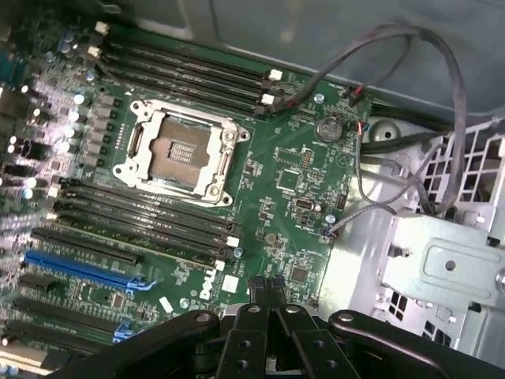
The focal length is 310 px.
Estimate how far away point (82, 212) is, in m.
0.258
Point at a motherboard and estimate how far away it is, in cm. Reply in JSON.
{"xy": [156, 189], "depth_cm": 25.9}
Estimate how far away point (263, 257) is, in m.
0.261
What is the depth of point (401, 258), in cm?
18.1
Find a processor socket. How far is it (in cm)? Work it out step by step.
Position in the image: (181, 146)
Edge pixels: (130, 139), (229, 166)
Size in the image = sqrt((229 - 130)^2 + (166 - 139)^2) = 103 px
Actual size ≈ 8.5 cm
Distance = focal length * actual size / size in the image = 310 * 8.5 / 103 = 25.6 cm
